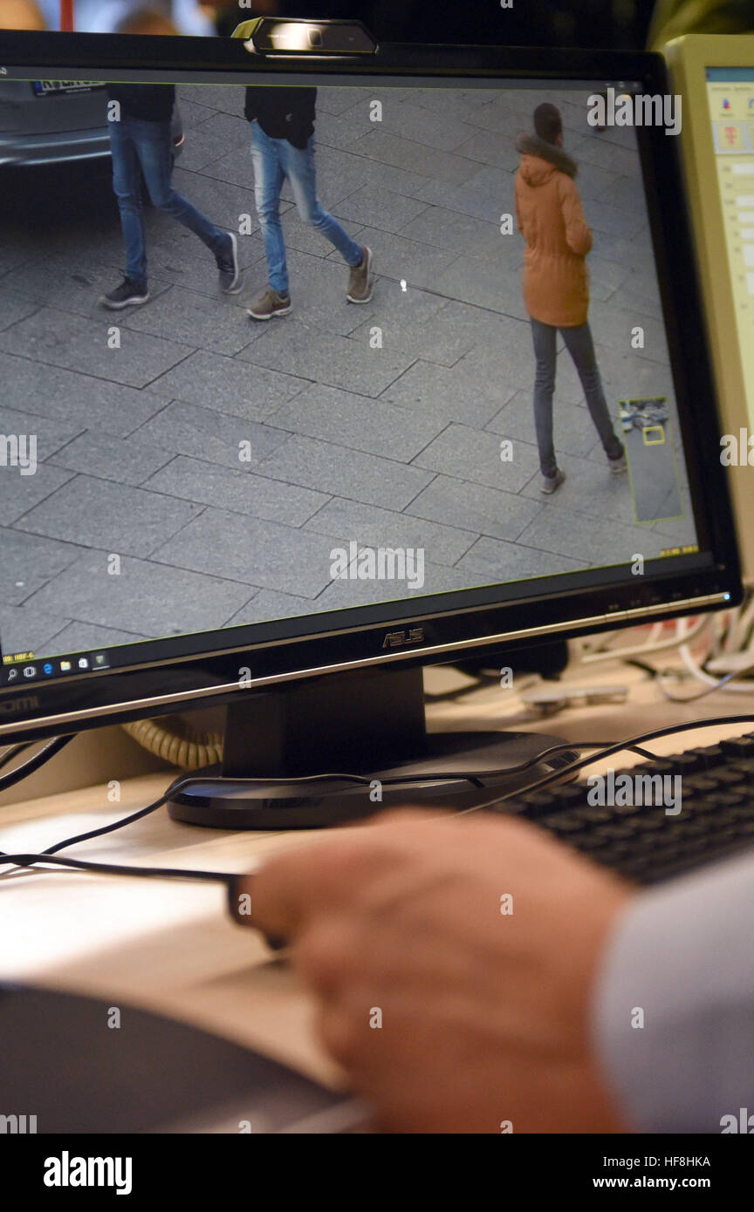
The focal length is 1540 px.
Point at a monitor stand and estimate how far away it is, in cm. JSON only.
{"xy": [346, 745], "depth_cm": 91.3}
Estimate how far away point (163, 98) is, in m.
0.827
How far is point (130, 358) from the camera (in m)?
0.821
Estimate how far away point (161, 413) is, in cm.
82.6
